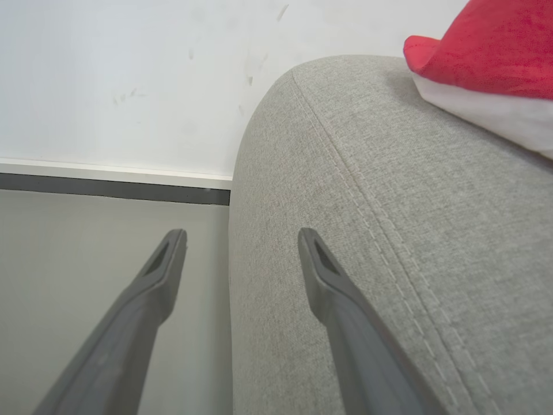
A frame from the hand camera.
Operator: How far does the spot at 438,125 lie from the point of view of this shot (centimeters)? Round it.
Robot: About 15 cm
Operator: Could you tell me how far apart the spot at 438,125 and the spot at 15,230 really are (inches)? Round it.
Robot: About 23 in
